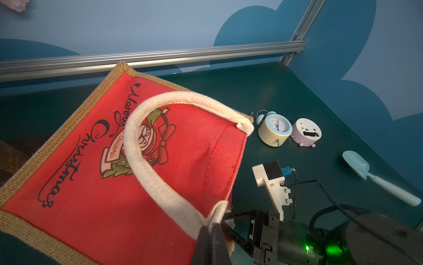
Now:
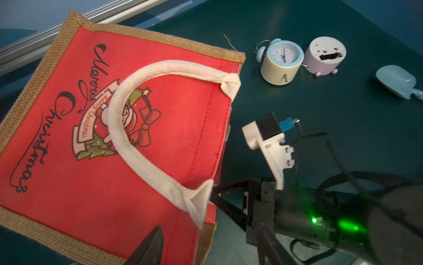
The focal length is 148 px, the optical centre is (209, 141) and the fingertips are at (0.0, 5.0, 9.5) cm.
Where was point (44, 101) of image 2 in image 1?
[84, 127]
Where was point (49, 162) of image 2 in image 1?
[77, 179]
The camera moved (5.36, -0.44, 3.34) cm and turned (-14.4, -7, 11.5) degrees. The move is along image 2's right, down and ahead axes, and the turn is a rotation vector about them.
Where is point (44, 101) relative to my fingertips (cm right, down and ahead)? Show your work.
Same point in image 1: (84, 127)
Lens distortion: small
With the camera's turn undone = (84, 127) rotated by (14.4, 7, -11.5) degrees = (105, 114)
Shift in x = 105 - 44 = 61 px
Pixels from centre = 105 - 209 = -104 px
Depth = (focal length * move right - pixels from centre * move ahead) / shift = (148 * 5.36 - (-104) * 3.34) / 61 = (793.28 - (-347.36)) / 61 = 1140.64 / 61 = 18.7 cm
Right of the camera: about -20.8 cm
Down from the camera: about -4.8 cm
Offset = (right, down, depth) - fingertips = (-20.8, -4.8, 18.7) - (0.0, 5.0, 9.5) = (-20.8, -9.8, 9.2) cm
Would closing now pinch that exact spot? no
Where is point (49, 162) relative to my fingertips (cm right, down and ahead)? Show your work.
Same point in image 1: (77, 179)
Lens distortion: small
With the camera's turn undone = (77, 179) rotated by (14.4, 7, -11.5) degrees = (117, 160)
Shift in x = 117 - 49 = 68 px
Pixels from centre = 117 - 209 = -92 px
Depth = (focal length * move right - pixels from centre * move ahead) / shift = (148 * 5.36 - (-92) * 3.34) / 68 = (793.28 - (-307.28)) / 68 = 1100.56 / 68 = 16.2 cm
Right of the camera: about -17.6 cm
Down from the camera: about 2.0 cm
Offset = (right, down, depth) - fingertips = (-17.6, 2.0, 16.2) - (0.0, 5.0, 9.5) = (-17.6, -3.0, 6.7) cm
Would closing now pinch that exact spot? no
